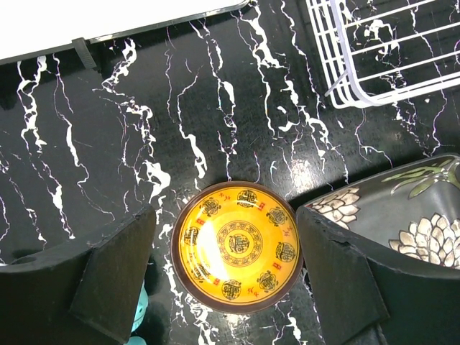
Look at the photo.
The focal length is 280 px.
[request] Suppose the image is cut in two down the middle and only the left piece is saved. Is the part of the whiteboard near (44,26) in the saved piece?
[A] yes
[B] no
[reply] A
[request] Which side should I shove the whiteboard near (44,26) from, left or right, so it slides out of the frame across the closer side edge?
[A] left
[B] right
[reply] B
